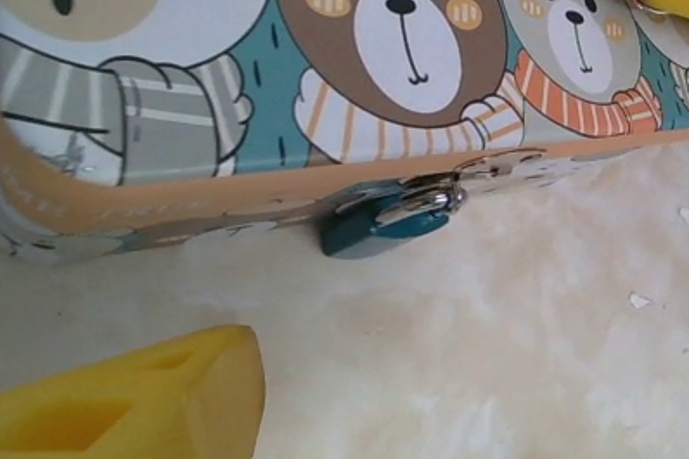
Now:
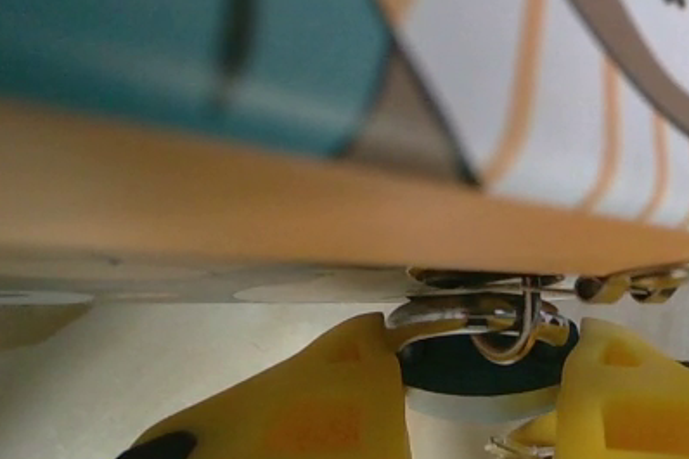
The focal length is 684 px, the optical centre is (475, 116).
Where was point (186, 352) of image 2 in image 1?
hidden
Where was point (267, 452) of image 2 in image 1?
on the gripper
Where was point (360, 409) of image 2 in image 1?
on the gripper
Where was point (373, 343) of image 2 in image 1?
on the gripper
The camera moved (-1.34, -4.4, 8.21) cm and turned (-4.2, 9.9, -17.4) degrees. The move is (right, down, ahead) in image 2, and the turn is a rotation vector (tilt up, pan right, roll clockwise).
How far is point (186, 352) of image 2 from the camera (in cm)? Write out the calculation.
Match in image 1: hidden, so can't triangulate
Depth ≈ 11.0 cm
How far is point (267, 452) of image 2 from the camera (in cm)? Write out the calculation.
Match in image 1: it moves with the camera, so can't triangulate
Depth ≈ 6.3 cm
